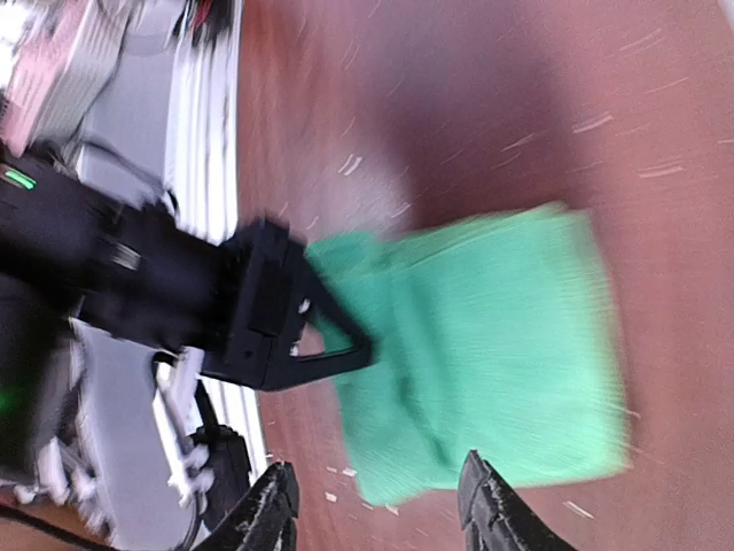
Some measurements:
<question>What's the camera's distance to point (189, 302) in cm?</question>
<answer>~14.5 cm</answer>
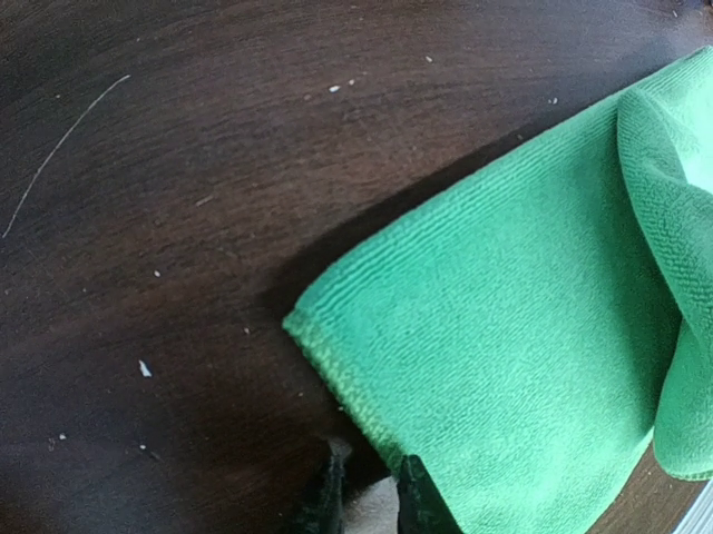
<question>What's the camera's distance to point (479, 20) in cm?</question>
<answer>~11.0 cm</answer>
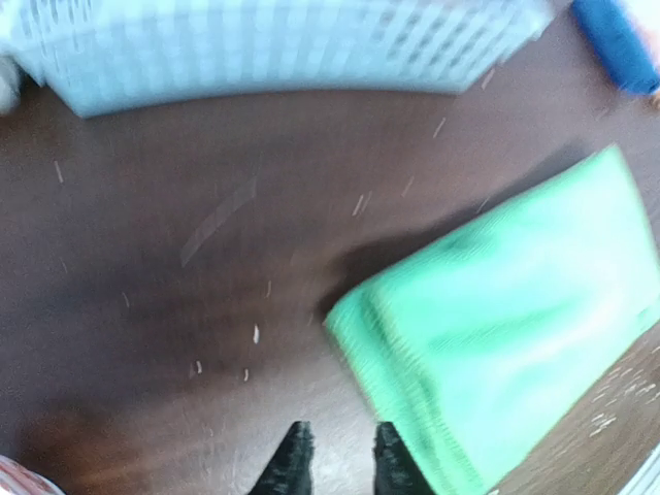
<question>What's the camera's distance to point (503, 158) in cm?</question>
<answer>~22.0 cm</answer>
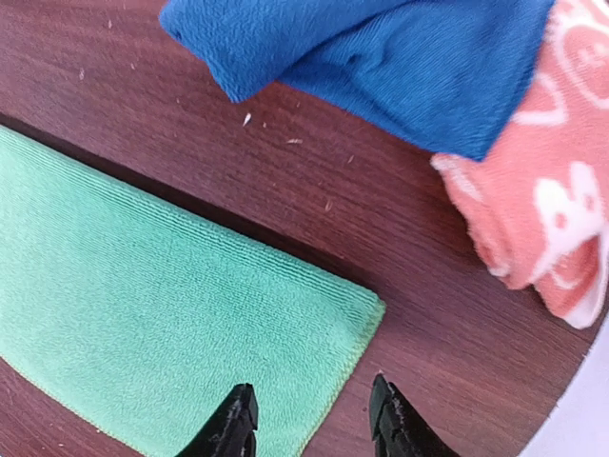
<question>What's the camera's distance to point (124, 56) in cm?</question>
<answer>~13.5 cm</answer>
